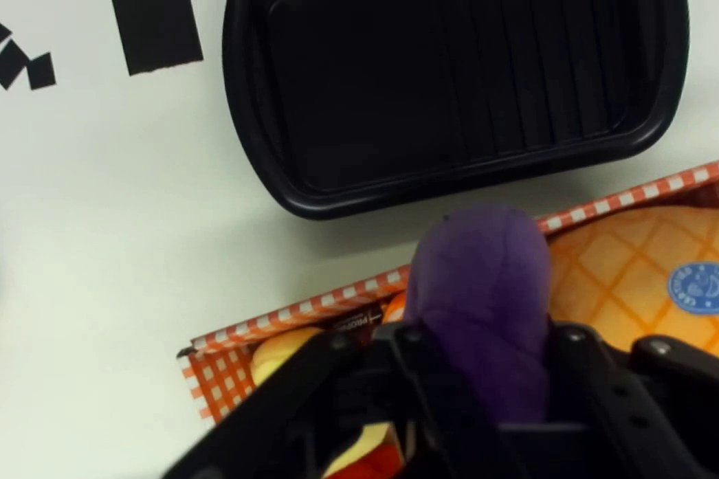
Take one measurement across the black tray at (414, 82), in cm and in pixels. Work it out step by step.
Physical span ≈ 25.0 cm
Edge pixels: (229, 109), (676, 109)
Span in the image = 676 − 229 = 447 px
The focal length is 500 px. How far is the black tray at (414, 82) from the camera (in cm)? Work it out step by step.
Distance from the camera = focal length × physical span ÷ span in the image = 500 × 25.0 ÷ 447 = 28.0 cm
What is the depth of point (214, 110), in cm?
32.2
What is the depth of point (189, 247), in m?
0.334
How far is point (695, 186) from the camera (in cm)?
22.2
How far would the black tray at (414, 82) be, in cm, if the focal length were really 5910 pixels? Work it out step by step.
Distance from the camera = focal length × physical span ÷ span in the image = 5910 × 25.0 ÷ 447 = 330.5 cm
